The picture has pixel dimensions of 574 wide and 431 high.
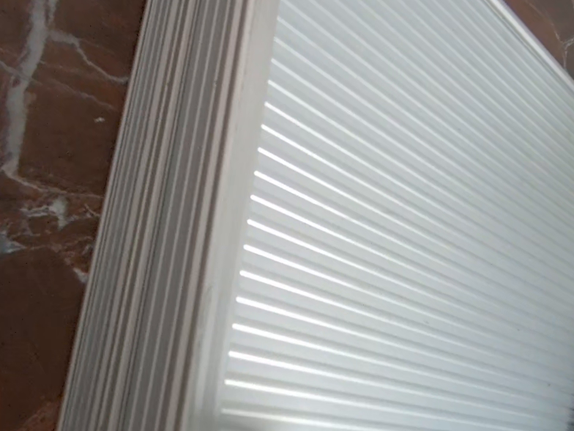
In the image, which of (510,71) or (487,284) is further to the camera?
(510,71)

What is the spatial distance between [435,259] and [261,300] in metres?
0.064

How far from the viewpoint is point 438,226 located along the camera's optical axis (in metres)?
0.148

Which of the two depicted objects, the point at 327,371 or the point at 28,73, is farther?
the point at 28,73

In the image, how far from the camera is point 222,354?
8.9 cm

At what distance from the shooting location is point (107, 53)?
15.1 centimetres

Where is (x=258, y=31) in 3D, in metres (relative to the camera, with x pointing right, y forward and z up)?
(-0.007, 0.106, 0.036)

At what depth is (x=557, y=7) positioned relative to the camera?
0.431 m

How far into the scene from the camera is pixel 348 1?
0.433 feet

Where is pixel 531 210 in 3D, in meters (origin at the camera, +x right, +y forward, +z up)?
(0.085, 0.191, 0.001)

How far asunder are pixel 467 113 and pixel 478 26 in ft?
0.109

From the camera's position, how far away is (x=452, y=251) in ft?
0.496

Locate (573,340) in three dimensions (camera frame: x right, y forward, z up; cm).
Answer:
(10.6, 20.4, -4.5)

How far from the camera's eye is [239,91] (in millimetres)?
100

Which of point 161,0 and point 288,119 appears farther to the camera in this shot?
point 161,0

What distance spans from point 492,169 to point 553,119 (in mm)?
61

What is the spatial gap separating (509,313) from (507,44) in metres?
0.090

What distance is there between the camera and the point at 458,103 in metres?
0.164

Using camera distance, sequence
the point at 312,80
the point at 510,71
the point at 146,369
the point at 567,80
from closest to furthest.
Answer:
the point at 146,369
the point at 312,80
the point at 510,71
the point at 567,80

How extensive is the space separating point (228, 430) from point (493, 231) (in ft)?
0.376

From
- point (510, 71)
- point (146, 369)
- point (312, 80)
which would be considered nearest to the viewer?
point (146, 369)

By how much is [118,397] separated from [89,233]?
0.185ft

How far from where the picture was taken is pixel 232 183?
96 millimetres
